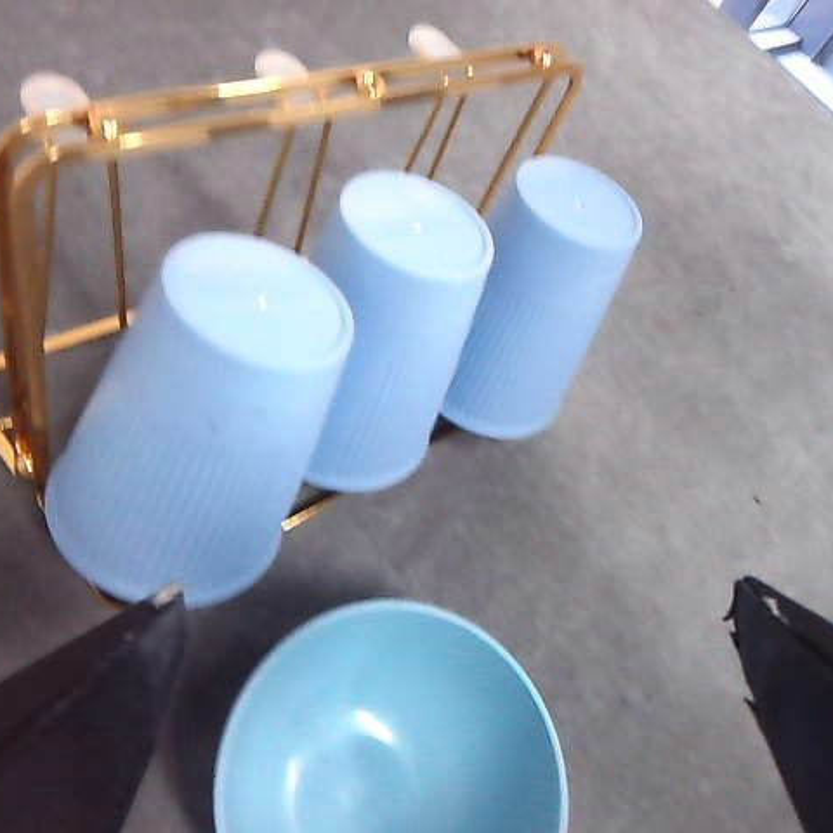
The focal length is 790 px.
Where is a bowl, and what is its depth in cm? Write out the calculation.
Pixel: (387, 719)
Endpoints: (231, 716), (549, 716)
Apparent span = 549 − 231 = 318 px
Real span ≈ 11.5 cm
Depth = focal length × real span ÷ apparent span = 790 × 11.5 ÷ 318 = 28.6 cm
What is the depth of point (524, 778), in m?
0.29
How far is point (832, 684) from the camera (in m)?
0.09
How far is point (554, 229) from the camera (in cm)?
29.8
